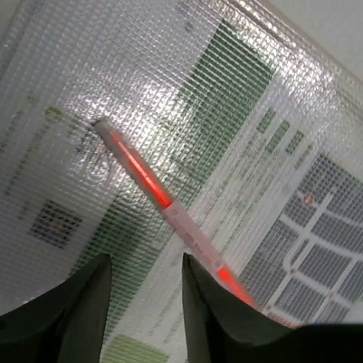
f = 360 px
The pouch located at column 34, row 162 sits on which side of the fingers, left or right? left
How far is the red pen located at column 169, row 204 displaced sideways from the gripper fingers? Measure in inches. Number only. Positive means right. 0.4
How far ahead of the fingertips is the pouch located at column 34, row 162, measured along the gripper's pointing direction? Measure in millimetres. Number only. 46
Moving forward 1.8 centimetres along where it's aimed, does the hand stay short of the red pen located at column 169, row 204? yes
